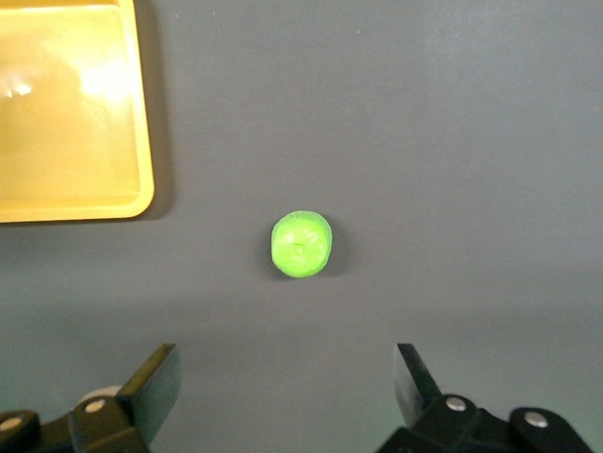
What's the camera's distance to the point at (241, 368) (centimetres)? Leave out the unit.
49.2
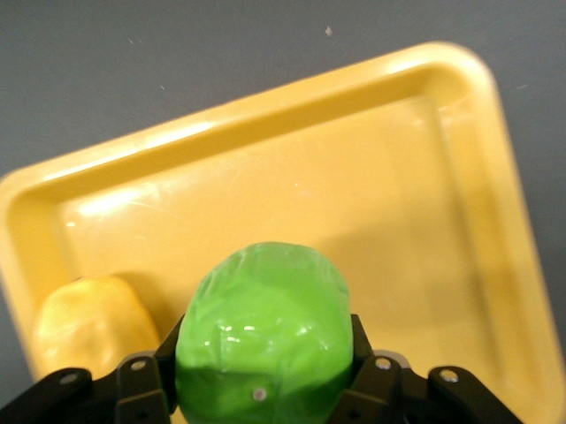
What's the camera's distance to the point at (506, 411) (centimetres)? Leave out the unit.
8.9
